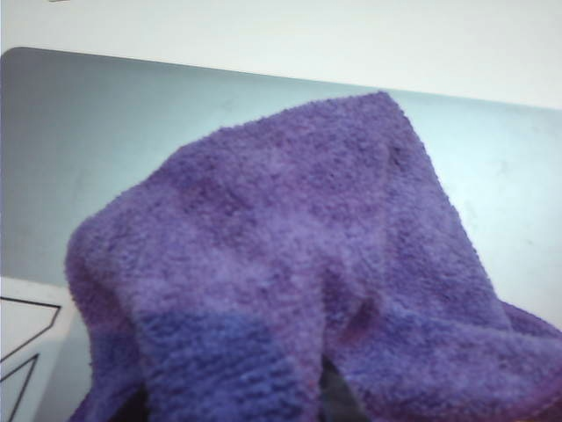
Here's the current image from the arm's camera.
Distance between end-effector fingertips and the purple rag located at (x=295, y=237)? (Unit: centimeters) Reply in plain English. 4.2 centimeters from the fingertips.
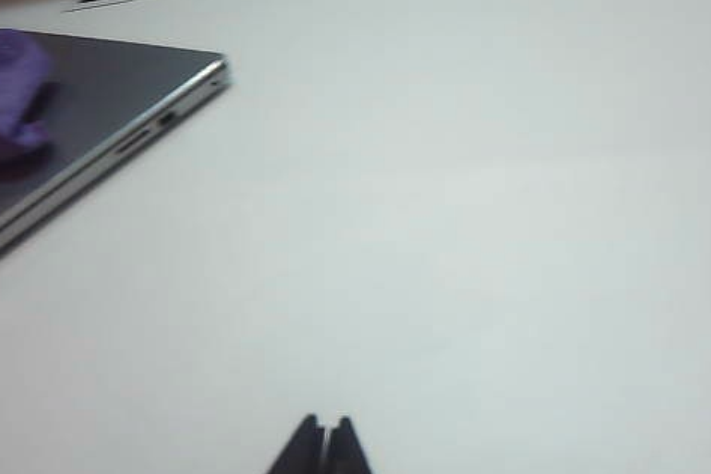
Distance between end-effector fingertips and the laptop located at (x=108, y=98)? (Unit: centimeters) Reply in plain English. 42.5 centimeters from the fingertips.
